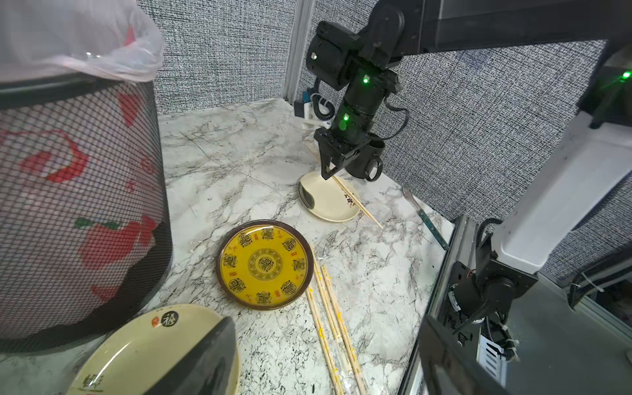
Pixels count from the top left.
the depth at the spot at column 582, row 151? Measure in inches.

9.2

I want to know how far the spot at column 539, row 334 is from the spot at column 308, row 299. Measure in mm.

479

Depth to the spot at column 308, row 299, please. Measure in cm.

33.7

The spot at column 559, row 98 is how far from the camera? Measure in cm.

45.8

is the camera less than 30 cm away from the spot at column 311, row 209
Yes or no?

no

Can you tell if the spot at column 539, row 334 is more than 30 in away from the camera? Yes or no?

no

